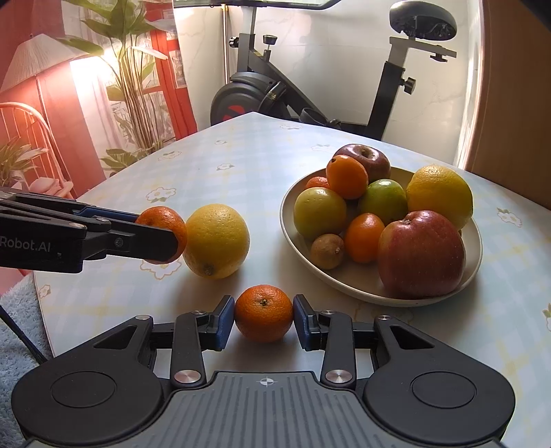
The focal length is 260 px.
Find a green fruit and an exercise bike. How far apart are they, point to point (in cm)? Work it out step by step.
Green fruit: pixel (320, 210), depth ≈ 20.3 cm
Exercise bike: pixel (259, 88), depth ≈ 88.8 cm
Difference in the image plane ≈ 58.3 cm
Depth difference = 88.8 − 20.3 = 68.5 cm
Total distance = √(difference in the image plane² + depth difference²) = √(58.3² + 68.5²) = 90.0 cm
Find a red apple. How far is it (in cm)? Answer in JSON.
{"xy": [422, 249], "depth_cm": 13.9}
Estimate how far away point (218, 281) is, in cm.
21.2
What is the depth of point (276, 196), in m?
0.30
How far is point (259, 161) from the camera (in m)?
0.37
